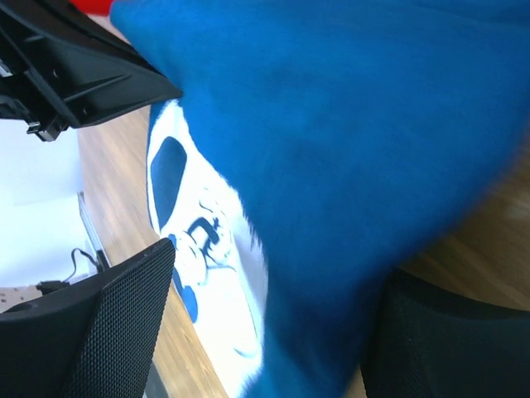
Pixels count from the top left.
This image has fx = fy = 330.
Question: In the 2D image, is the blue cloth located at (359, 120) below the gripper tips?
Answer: no

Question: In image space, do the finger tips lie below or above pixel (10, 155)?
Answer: below

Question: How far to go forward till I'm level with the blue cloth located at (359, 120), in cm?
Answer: 0.7 centimeters

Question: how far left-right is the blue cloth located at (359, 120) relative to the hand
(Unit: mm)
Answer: 36 millimeters to the right

